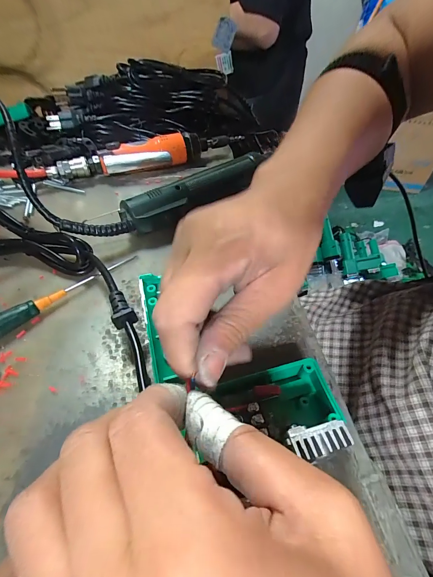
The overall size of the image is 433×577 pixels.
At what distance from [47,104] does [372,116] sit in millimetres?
523

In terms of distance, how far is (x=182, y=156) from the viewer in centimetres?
42.1

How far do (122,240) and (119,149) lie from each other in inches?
5.93

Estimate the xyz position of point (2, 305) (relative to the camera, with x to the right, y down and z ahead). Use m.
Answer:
(-0.188, 0.015, 0.260)

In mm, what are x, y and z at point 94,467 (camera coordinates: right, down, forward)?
(-35, 51, 85)

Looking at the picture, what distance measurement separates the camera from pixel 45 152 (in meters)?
0.377

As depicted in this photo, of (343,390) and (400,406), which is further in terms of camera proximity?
(343,390)

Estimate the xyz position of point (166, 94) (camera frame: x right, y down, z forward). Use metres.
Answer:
(-0.078, -0.302, 0.459)

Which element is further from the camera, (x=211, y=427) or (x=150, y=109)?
(x=150, y=109)

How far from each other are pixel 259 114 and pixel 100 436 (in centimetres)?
105.5

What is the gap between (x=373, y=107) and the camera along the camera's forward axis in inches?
8.46

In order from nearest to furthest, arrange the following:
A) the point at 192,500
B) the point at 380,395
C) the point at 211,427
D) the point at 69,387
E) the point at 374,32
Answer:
the point at 192,500
the point at 211,427
the point at 69,387
the point at 374,32
the point at 380,395

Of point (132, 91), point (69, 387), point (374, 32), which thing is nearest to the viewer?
point (69, 387)

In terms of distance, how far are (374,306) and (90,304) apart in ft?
1.127

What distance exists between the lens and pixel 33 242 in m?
0.289

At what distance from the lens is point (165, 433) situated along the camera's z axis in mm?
87

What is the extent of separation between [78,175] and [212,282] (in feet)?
1.155

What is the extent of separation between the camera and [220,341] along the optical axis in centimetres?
13.5

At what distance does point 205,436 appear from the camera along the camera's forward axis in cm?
11.2

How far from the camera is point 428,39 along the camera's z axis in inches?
8.16

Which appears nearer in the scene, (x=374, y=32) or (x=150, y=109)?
(x=374, y=32)

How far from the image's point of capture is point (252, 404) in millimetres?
181

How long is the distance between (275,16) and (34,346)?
0.896 metres
